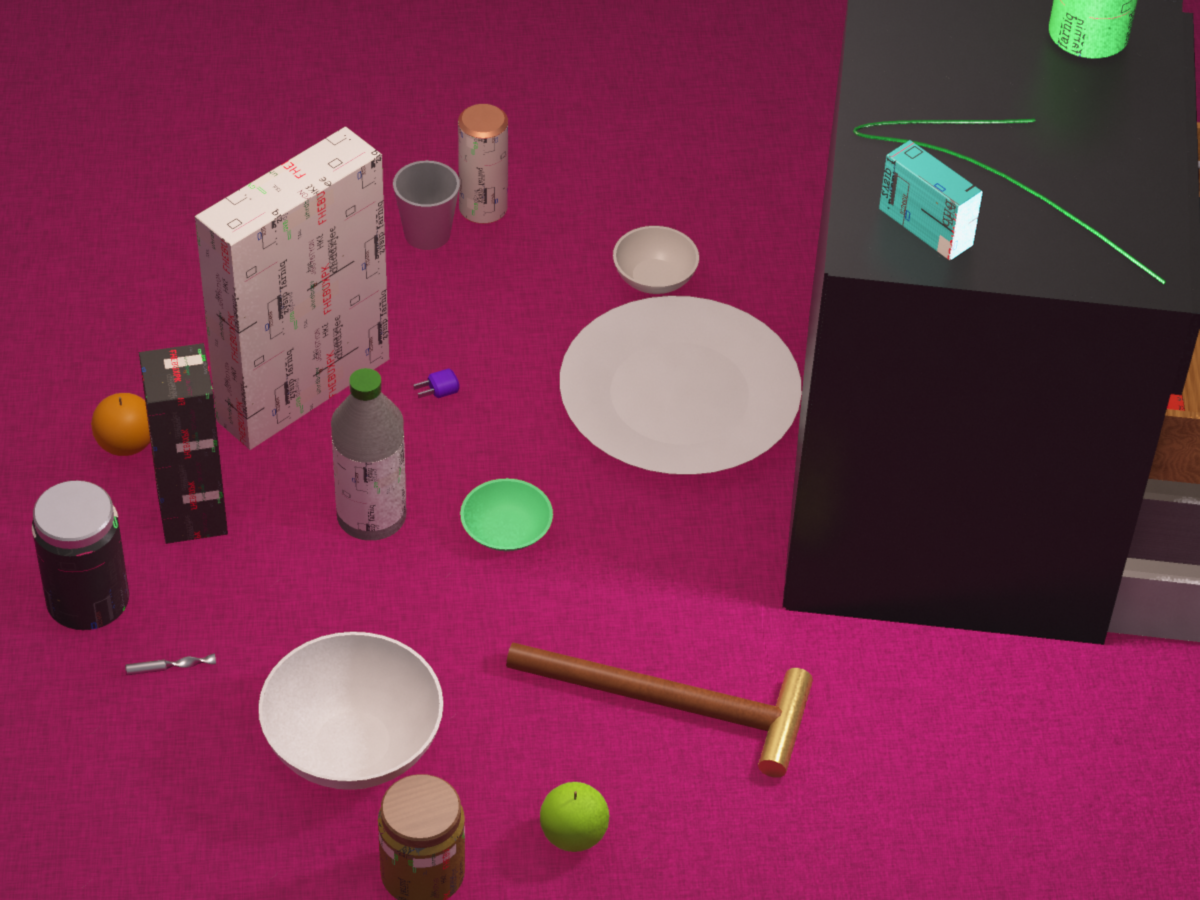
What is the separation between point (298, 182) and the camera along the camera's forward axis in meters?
2.73

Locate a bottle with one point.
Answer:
(369, 460)

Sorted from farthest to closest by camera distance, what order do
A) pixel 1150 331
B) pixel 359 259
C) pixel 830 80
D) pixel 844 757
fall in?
pixel 830 80 > pixel 359 259 > pixel 844 757 > pixel 1150 331

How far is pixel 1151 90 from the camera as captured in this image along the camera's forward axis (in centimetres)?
260.3

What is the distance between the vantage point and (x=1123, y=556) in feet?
8.73

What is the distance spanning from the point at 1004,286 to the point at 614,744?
58.0cm

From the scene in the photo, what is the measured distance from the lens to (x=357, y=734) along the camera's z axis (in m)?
2.66

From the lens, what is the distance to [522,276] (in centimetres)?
306.9

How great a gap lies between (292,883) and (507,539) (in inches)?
17.31

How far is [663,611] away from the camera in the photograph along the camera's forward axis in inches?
109.19

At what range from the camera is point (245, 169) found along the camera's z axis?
10.386ft

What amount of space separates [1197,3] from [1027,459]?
103.9 centimetres

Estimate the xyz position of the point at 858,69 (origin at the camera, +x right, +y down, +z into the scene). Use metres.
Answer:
(0.236, -0.347, 2.610)

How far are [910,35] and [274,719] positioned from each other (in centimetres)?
86.1

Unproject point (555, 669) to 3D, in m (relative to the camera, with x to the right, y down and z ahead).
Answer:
(-0.042, 0.207, 2.697)

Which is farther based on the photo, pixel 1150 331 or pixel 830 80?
pixel 830 80

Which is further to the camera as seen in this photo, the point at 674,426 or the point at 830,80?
the point at 830,80

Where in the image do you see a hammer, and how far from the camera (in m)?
[684, 697], 2.677 m

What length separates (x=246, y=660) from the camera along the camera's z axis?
8.922ft
